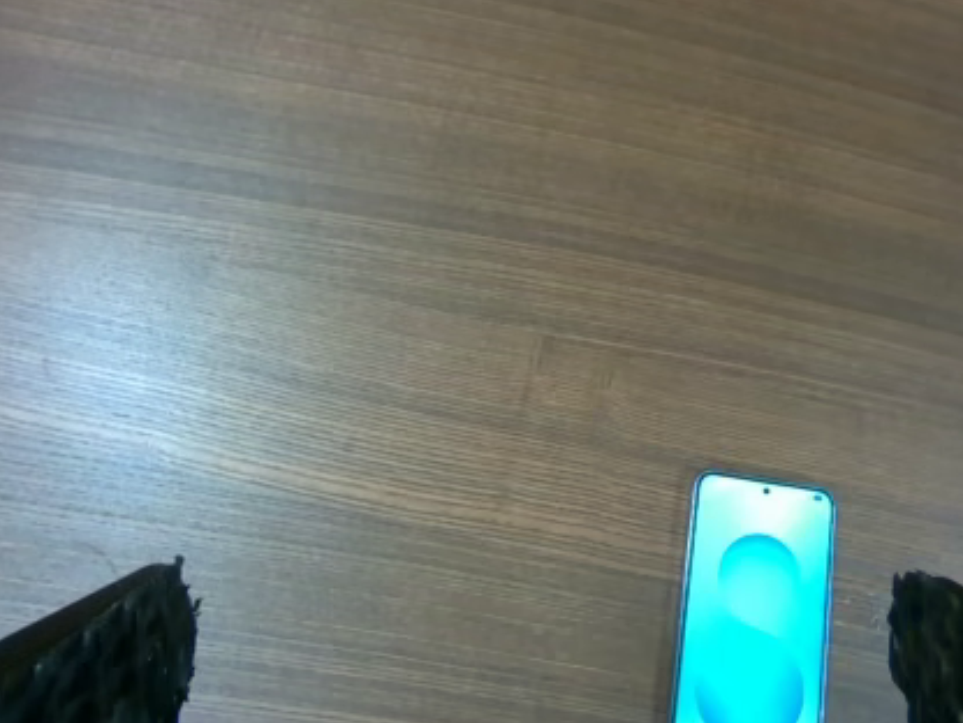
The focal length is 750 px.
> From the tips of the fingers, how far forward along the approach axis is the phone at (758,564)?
Around 20.3 cm forward.
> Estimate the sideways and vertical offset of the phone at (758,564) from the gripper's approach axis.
Move the gripper 9.5 cm right and 17.7 cm down.
